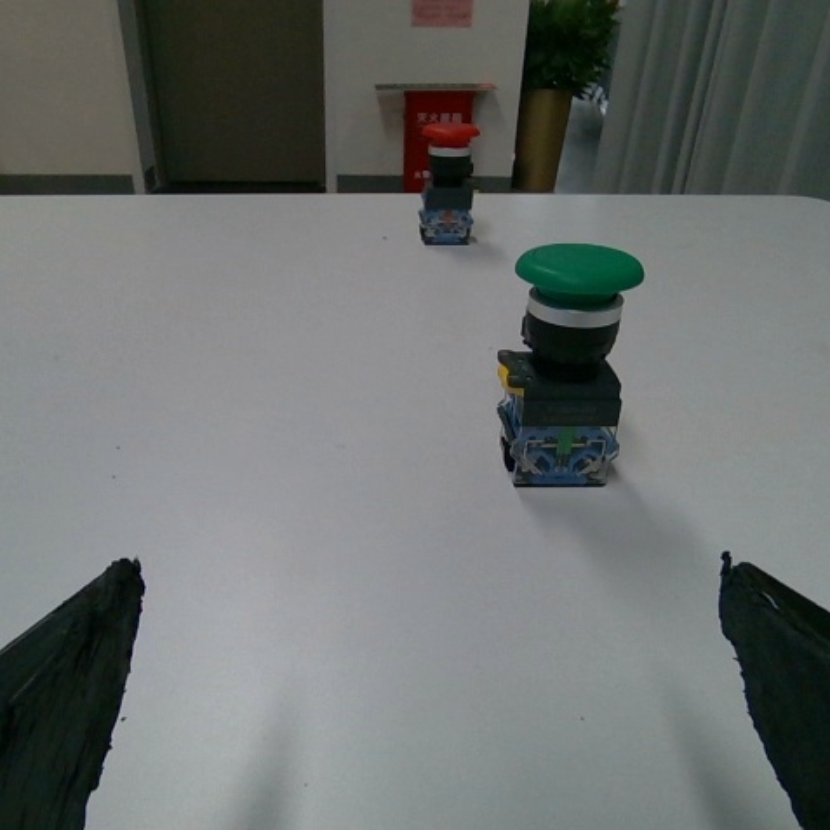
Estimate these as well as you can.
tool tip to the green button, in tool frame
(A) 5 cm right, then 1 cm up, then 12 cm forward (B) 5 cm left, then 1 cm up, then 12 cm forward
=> A
